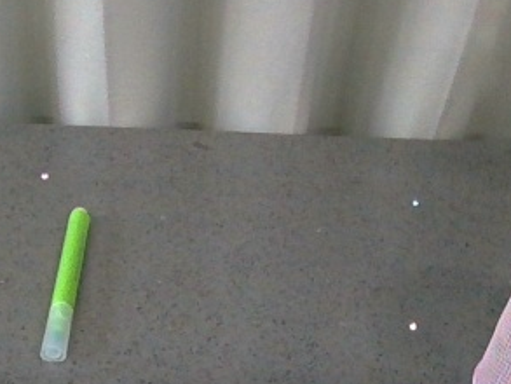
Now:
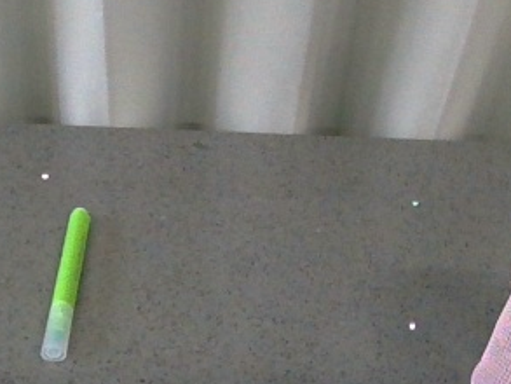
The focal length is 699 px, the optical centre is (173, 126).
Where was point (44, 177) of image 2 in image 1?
[43, 177]
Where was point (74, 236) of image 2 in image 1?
[73, 236]
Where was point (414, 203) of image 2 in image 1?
[414, 203]
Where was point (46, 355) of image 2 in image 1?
[45, 355]
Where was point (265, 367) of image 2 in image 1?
[266, 367]
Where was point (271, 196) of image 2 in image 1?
[271, 196]
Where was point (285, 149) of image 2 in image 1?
[285, 149]
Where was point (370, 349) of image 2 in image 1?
[371, 350]
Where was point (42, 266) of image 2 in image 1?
[42, 266]
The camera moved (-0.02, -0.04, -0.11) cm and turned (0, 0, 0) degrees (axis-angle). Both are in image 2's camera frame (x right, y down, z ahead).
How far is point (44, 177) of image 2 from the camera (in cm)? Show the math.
In image 1: (43, 177)
Lens distortion: small
With the camera's turn undone = (43, 177) rotated by (0, 0, 0) degrees = (43, 177)
Disparity in x = 43 − 44 = -1 px, too small to triangulate
Depth ≈ 58.6 cm
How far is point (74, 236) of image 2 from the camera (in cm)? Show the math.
In image 1: (73, 236)
Lens distortion: small
With the camera's turn undone = (73, 236) rotated by (0, 0, 0) degrees = (73, 236)
Disparity in x = 73 − 74 = -1 px, too small to triangulate
Depth ≈ 50.9 cm
